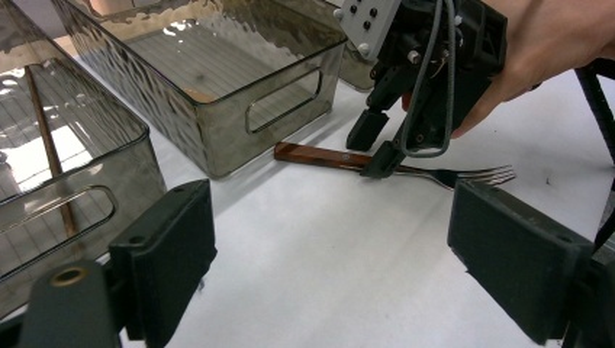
Input: Tell me how far into the scene point (119, 274) sits, measured from the camera. In cm, please.
Output: 6.4
Input: Checking: how far is point (534, 109) from my camera right now? In cm, please.
Output: 36.6
Input: Looking at this photo, would you say point (87, 84) is nearer to the camera than point (580, 326)?
Output: no
Input: Q: distance between point (417, 54) and point (580, 326)? In cm, please.
Output: 15.8
